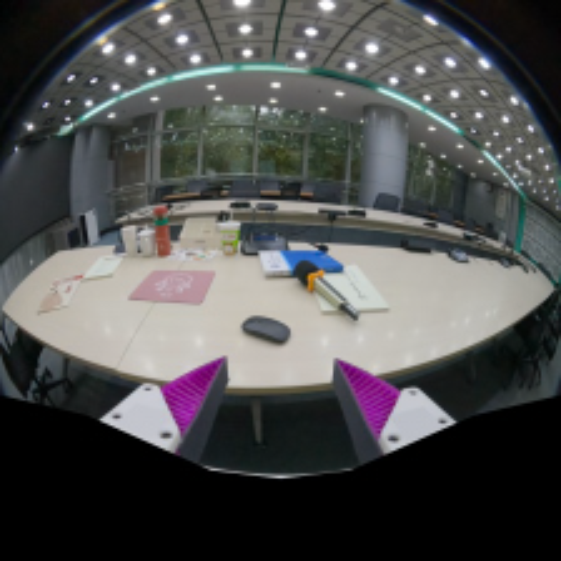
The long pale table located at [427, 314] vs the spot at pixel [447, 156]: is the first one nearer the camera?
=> yes
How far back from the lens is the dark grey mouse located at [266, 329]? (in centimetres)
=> 47.8
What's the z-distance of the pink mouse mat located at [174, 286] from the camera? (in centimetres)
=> 64.7
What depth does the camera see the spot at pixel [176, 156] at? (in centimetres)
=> 448.4
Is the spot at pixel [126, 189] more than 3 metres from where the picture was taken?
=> yes
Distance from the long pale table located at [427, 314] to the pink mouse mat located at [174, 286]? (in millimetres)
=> 814
